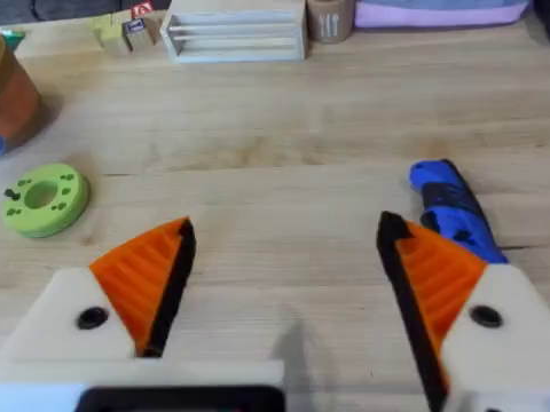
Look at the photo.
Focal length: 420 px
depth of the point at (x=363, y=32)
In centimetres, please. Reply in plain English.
The point at (x=363, y=32) appears at a camera distance of 56.5 cm.
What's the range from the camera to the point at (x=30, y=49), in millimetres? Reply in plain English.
From the viewpoint of this photo, the point at (x=30, y=49) is 644 mm away.
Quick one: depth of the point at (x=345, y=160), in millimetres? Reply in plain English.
From the lens, the point at (x=345, y=160) is about 460 mm away.
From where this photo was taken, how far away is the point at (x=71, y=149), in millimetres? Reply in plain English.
The point at (x=71, y=149) has a depth from the camera of 521 mm.
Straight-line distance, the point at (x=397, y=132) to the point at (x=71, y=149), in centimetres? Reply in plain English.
distance from the point at (x=397, y=132) to the point at (x=71, y=149) is roughly 39.3 cm
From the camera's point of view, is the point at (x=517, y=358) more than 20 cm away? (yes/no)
no
